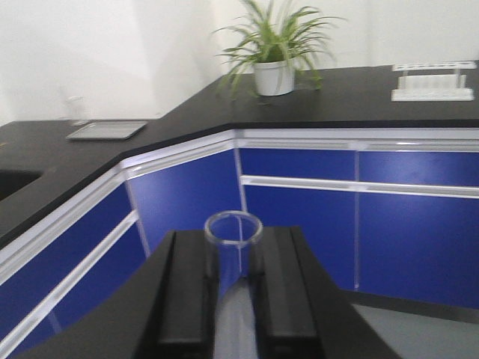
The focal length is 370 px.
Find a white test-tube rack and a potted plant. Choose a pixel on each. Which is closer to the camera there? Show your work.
White test-tube rack: pixel (415, 87), depth: about 117.0 cm
Potted plant: pixel (280, 48), depth: about 132.5 cm
Comparison: 117.0 < 132.5
Answer: white test-tube rack
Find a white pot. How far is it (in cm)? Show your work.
Location: (273, 76)
Edges: (255, 80), (293, 77)
Span in pixels = sqrt((293 - 255)^2 + (80 - 77)^2) = 38 px
True span: about 14.3 cm
Distance = focal length * true span / span in pixels = 370 * 14.3 / 38 = 139.2 cm
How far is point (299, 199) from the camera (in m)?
1.271
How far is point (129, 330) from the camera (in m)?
0.069
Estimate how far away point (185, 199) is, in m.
1.246
